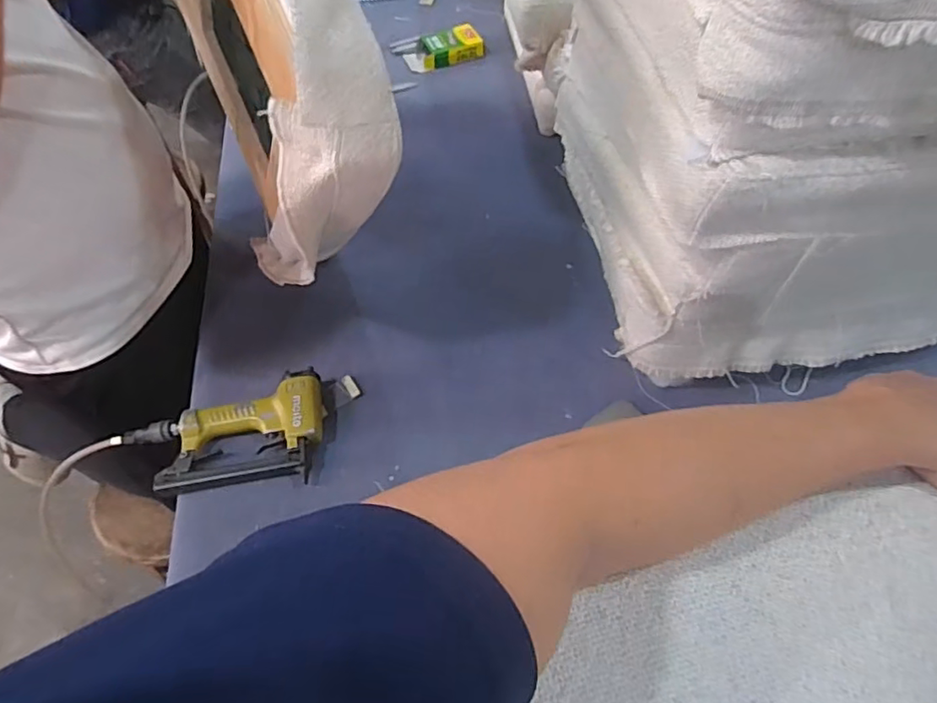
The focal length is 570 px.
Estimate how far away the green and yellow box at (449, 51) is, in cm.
114.4
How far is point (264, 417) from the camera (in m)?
0.673
